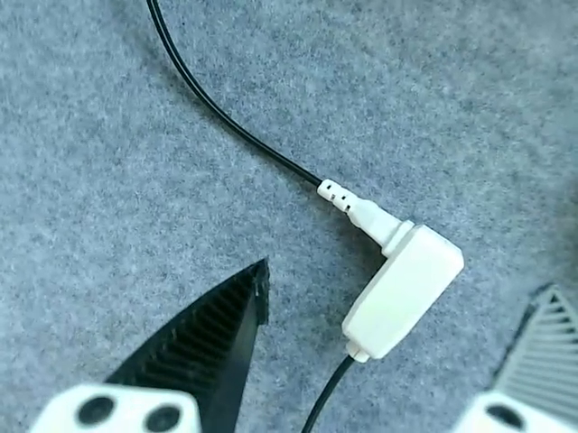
the black lead at 225,118 z-depth - 16.4 cm.
distance camera to the white angled plug at 403,288 - 13.7 cm.
the surface at 272,166 depth estimate - 16.6 cm.
the surface at 51,415 range from camera - 7.1 cm.
spatial distance the black lead at 225,118 to the white angled plug at 403,288 - 9.4 cm.
distance from the surface at 406,366 to the surface at 396,354 - 0.6 cm.
